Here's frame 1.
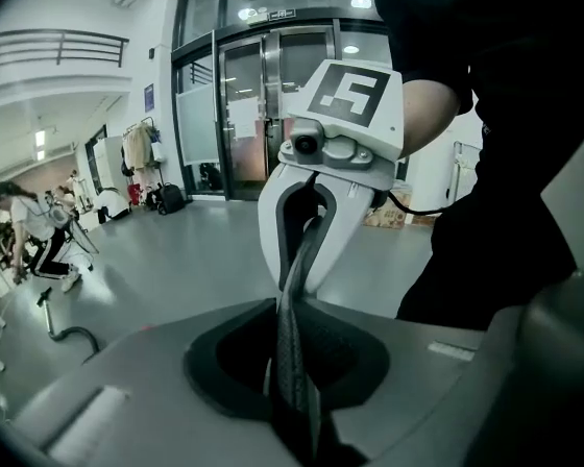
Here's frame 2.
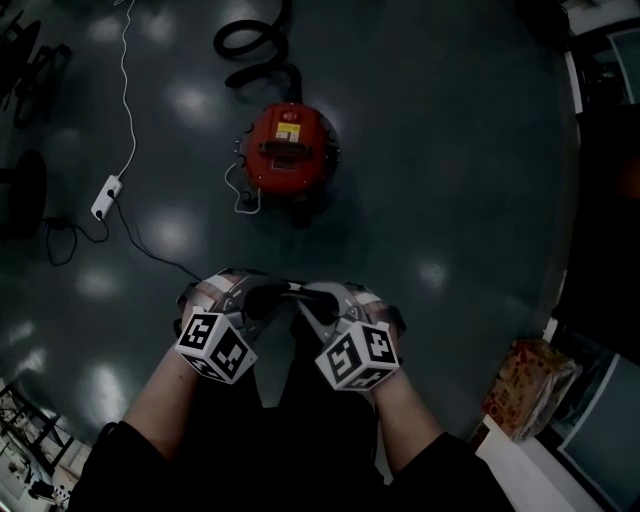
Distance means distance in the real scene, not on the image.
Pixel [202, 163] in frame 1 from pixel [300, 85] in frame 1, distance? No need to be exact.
2.0 m
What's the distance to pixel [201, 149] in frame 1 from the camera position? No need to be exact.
2.2 m
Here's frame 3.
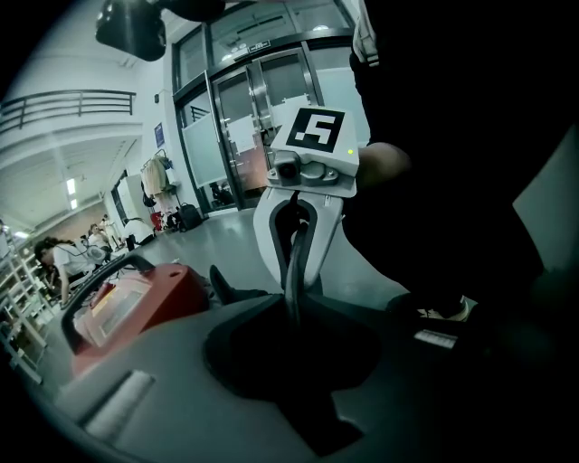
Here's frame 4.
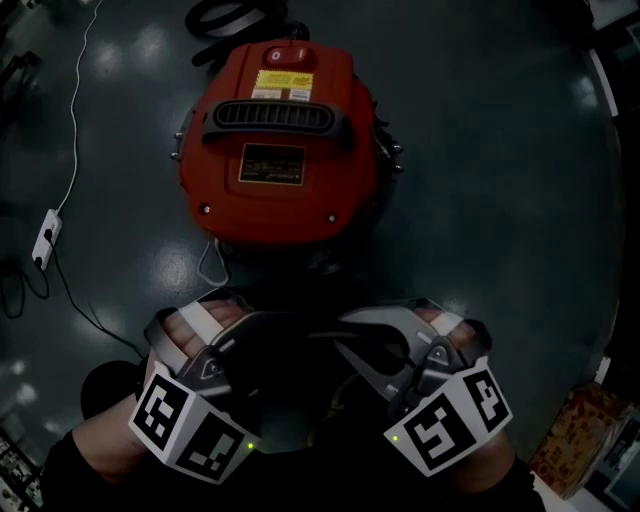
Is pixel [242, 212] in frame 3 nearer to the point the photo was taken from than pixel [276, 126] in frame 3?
no
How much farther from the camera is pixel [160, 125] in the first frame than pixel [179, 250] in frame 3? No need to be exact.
0.3 m
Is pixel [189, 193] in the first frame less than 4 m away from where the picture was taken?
yes
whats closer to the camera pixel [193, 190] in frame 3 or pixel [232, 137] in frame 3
pixel [232, 137] in frame 3
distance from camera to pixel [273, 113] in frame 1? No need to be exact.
1.7 m
